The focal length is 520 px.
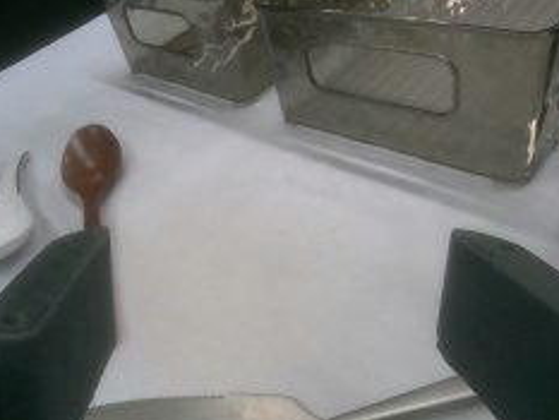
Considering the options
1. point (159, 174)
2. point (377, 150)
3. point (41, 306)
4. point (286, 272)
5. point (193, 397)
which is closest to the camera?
point (41, 306)

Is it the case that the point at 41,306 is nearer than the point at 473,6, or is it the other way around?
the point at 41,306

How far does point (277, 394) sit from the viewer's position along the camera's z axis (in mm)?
197

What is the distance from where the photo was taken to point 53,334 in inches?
2.68

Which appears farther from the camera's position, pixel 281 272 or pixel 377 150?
pixel 377 150

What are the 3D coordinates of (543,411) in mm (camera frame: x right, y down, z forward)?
(36, 28, 75)

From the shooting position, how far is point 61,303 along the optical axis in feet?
0.23

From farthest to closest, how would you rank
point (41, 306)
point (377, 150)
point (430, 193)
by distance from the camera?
1. point (377, 150)
2. point (430, 193)
3. point (41, 306)

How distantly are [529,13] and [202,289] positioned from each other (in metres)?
0.30

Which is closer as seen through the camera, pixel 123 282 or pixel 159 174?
pixel 123 282

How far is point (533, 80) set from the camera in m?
0.22

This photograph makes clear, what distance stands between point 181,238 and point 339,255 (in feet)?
0.28

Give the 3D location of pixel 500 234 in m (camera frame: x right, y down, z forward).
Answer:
(0.096, 0.011, 0.237)

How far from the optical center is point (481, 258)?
0.09 meters

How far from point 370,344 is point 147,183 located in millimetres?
175

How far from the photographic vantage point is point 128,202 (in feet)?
1.00

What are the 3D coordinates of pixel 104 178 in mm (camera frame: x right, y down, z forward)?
(-108, -19, 312)

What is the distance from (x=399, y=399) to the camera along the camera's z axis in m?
0.18

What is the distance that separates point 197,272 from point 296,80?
0.13 metres

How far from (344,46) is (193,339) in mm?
162

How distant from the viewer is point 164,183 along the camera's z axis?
314 millimetres

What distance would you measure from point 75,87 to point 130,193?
0.18m

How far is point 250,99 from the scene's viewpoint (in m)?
0.36
